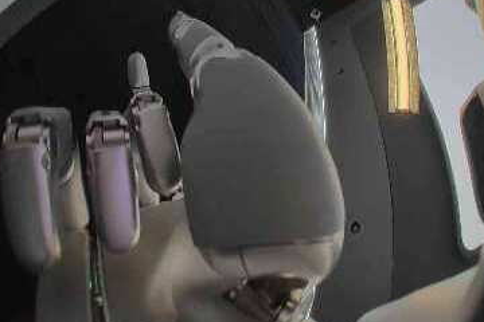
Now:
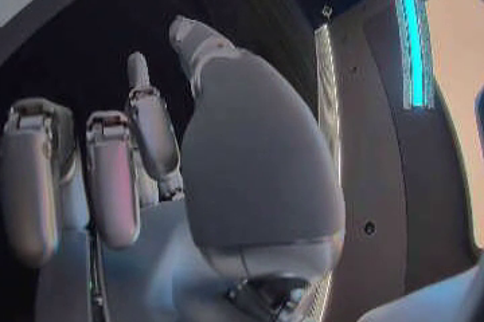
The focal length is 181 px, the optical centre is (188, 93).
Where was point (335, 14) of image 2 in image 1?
[323, 16]
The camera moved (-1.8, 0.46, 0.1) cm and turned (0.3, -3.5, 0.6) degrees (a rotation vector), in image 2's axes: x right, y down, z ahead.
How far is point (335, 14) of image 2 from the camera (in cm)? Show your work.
Same point in image 1: (323, 16)
Lens distortion: too large to triangulate
Depth by eye ≈ 221.6 cm
